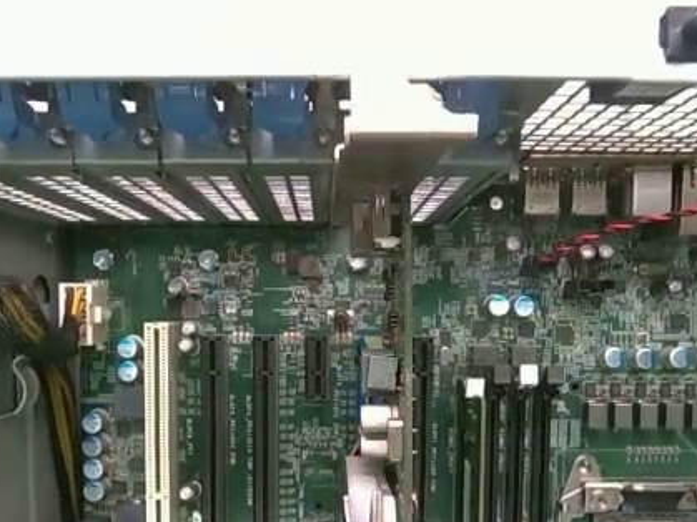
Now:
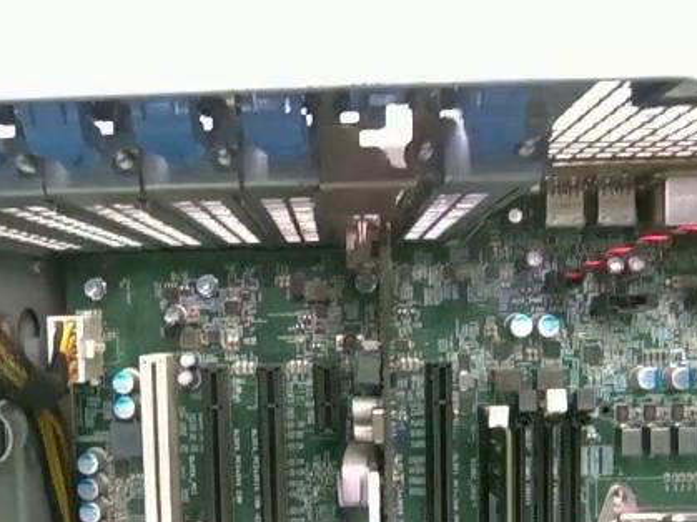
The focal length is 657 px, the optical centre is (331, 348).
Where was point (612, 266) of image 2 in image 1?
[585, 253]
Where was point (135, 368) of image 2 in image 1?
[139, 334]
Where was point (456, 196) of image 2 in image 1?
[440, 179]
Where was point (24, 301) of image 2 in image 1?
[37, 268]
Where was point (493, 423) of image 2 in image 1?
[469, 393]
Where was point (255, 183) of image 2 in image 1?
[261, 161]
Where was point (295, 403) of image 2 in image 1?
[287, 372]
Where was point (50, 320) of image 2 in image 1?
[62, 286]
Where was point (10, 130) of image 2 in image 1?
[43, 105]
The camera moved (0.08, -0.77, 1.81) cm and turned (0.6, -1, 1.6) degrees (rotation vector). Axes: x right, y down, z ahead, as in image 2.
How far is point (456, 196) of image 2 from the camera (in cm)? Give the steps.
Match in image 1: (440, 179)
Lens distortion: small
Corrected for the turn = (440, 179) rotated by (-0.6, 1, -1.6) degrees = (447, 183)
Parallax in y = 183 - 196 = -13 px
Pixels from centre = 183 - 348 = -165 px
Depth = (focal length * move down - pixels from centre * move ahead) / parallax = (657 * (-0.77) - (-165) * 1.81) / (-13) = (-505.89 - (-298.65)) / (-13) = -207.24 / (-13) = 15.9 cm
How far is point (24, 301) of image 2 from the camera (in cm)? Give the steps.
Match in image 1: (37, 268)
Lens distortion: small
Corrected for the turn = (37, 268) rotated by (-0.6, 1, -1.6) degrees = (49, 284)
Parallax in x = 49 - 24 = 25 px
Pixels from centre = 49 - 331 = -282 px
Depth = (focal length * move right - pixels from centre * move ahead) / parallax = (657 * 0.08 - (-282) * 1.81) / 25 = (52.56 - (-510.42)) / 25 = 562.98 / 25 = 22.5 cm
